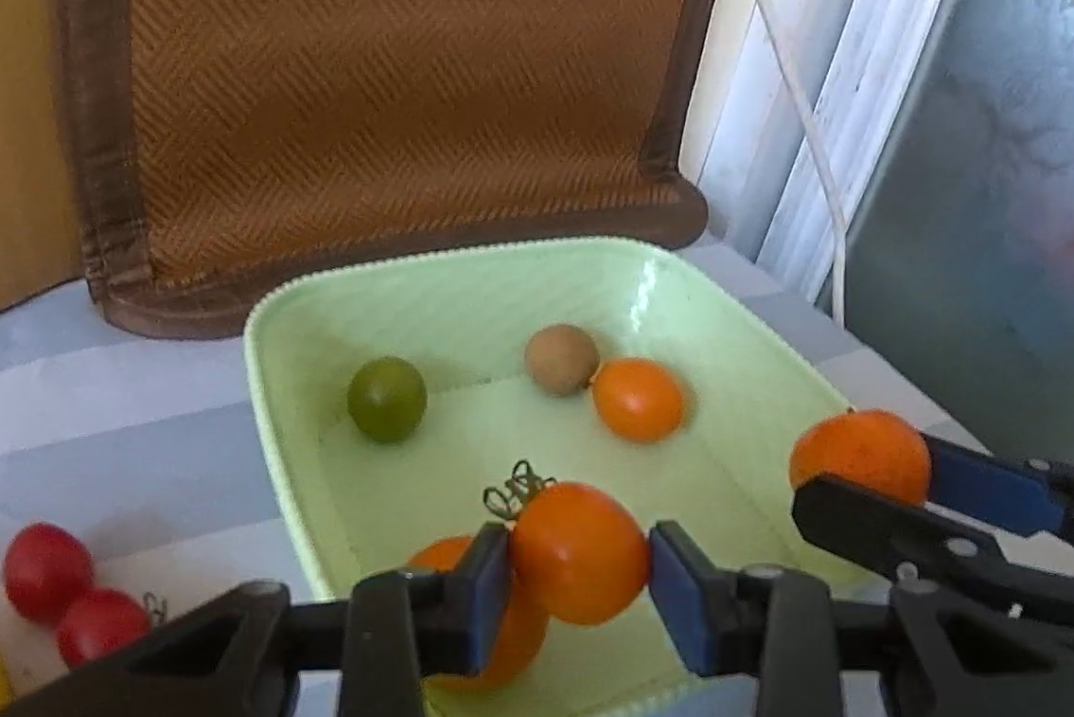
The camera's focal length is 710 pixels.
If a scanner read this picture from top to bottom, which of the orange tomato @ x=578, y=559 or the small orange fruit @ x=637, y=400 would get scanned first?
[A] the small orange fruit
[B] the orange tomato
A
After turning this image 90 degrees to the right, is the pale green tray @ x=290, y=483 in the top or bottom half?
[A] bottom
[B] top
B
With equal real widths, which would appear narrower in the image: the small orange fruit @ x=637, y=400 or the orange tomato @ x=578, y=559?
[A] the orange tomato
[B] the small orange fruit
B
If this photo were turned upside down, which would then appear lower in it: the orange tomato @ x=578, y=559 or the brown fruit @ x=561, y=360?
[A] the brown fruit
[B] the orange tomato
A
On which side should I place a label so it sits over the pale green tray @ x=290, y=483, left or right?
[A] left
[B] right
A
